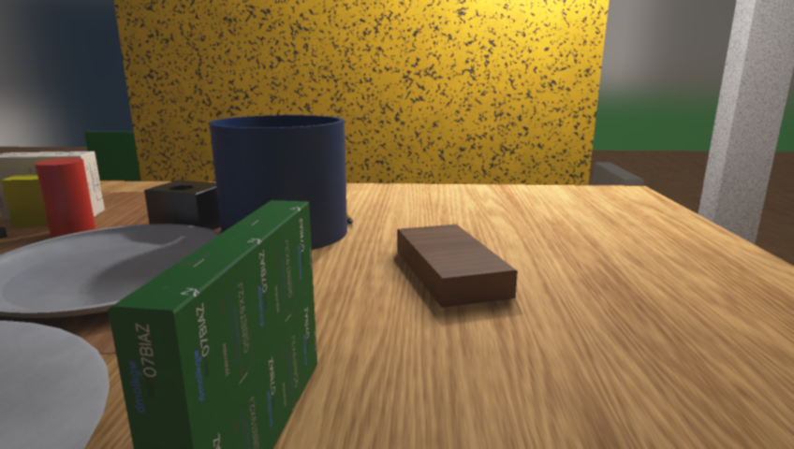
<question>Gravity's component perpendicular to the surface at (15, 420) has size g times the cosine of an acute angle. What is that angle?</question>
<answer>18 deg.</answer>
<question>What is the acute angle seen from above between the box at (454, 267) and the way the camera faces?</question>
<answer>15 deg.</answer>
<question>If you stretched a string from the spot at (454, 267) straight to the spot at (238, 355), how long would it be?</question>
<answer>22.0 centimetres.</answer>
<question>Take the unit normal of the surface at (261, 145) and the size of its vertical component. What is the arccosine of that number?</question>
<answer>90 deg.</answer>
